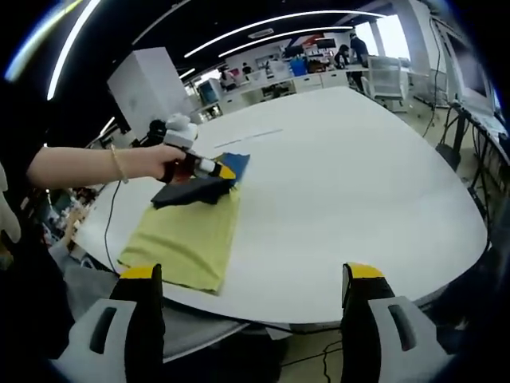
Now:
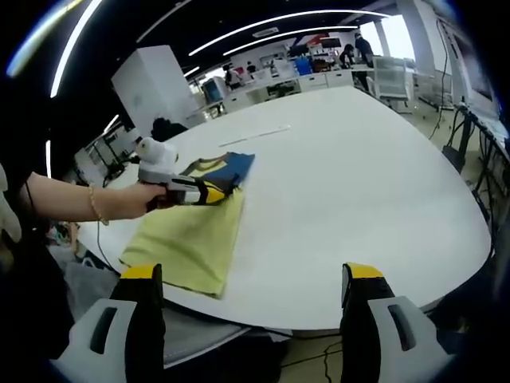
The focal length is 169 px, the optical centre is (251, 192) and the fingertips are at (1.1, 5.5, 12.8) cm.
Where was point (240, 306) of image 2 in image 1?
[238, 301]
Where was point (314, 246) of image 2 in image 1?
[310, 244]
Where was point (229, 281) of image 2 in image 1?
[227, 277]
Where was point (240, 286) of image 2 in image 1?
[238, 282]
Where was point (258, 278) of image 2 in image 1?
[255, 273]
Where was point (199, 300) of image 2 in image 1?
[197, 297]
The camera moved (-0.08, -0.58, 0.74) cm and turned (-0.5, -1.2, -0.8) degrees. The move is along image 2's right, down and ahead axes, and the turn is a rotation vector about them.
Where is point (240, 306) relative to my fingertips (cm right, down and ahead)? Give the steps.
In image 1: (238, 301)
Lens distortion: too large to triangulate
Estimated depth ≈ 19.3 cm
Right of the camera ≈ -1.6 cm
Down from the camera ≈ 15.5 cm
From the fingertips = (right, down, depth) - fingertips = (-1.6, 15.5, 19.3) - (1.1, 5.5, 12.8) = (-2.7, 10.0, 6.5) cm
Is that point where the fingertips would close? no
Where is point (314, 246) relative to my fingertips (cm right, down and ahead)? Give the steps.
In image 1: (310, 244)
Lens distortion: small
Corrected for the turn = (310, 244) rotated by (0.5, 1.2, 0.8) degrees = (313, 244)
Disparity in y = 244 - 246 = -2 px, too small to triangulate
Estimated depth ≈ 22.1 cm
Right of the camera ≈ 8.9 cm
Down from the camera ≈ 7.8 cm
From the fingertips = (right, down, depth) - fingertips = (8.9, 7.8, 22.1) - (1.1, 5.5, 12.8) = (7.8, 2.3, 9.3) cm
Is that point where the fingertips would close? no
